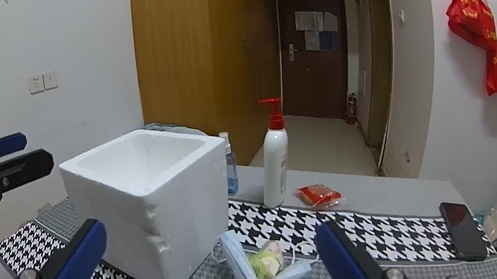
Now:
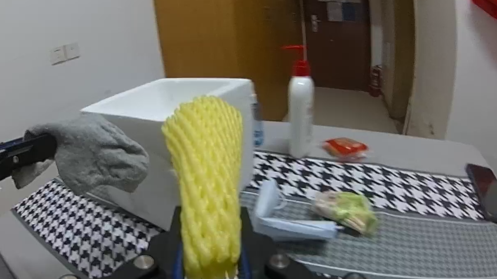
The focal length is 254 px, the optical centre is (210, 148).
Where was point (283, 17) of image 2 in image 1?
[260, 48]
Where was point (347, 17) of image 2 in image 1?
[324, 46]
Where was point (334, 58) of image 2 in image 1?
[310, 87]
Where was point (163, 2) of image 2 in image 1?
[142, 33]
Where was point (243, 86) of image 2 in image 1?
[218, 146]
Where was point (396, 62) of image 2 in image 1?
[372, 90]
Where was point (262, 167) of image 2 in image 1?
[237, 218]
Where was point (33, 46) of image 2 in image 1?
[12, 74]
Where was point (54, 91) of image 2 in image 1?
[32, 121]
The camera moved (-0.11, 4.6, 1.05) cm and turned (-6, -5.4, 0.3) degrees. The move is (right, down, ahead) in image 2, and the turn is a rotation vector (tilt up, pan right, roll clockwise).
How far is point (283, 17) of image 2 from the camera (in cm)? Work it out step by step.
Same point in image 1: (260, 48)
Lens distortion: too large to triangulate
Estimated depth ≈ 233.8 cm
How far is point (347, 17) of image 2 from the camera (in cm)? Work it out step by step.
Same point in image 1: (324, 46)
Lens distortion: too large to triangulate
Estimated depth ≈ 291.8 cm
